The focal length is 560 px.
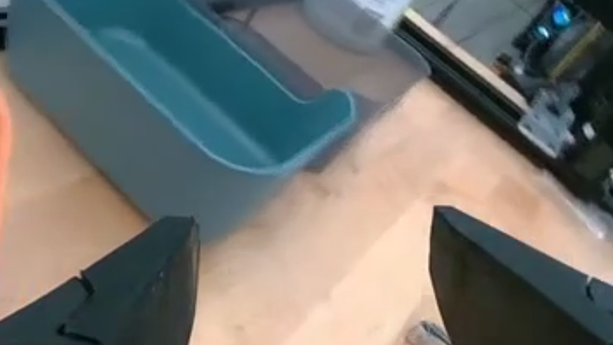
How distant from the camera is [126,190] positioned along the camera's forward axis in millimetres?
302

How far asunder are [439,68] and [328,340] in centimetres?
43.9

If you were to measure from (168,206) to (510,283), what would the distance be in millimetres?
231

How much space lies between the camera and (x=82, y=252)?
0.902ft

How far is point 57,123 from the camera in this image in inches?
12.29

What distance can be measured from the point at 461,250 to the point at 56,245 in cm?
23.2

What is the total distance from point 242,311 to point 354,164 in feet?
0.626

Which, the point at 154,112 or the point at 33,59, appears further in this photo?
the point at 33,59

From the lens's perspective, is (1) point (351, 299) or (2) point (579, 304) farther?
(1) point (351, 299)

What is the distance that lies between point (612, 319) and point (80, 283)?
0.064 meters

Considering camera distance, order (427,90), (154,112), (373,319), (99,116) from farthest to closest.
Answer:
(427,90) > (373,319) > (99,116) > (154,112)

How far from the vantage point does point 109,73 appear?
0.263m

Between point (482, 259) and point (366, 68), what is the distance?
0.427 meters

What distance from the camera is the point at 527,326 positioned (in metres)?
0.077

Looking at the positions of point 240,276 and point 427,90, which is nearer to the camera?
point 240,276

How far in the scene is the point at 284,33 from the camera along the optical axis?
53.8cm

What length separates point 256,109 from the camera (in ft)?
1.290

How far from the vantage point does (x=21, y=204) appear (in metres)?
0.274

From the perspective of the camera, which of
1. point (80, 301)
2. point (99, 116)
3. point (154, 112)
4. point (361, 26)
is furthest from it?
point (361, 26)

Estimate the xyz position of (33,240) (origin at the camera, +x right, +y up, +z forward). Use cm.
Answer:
(-13.3, -3.3, 26.5)

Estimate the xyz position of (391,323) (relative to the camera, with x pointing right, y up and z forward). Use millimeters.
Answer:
(51, -92, 357)

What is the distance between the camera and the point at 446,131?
591 mm

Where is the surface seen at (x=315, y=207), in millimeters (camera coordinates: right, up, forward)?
(5, -24, 397)
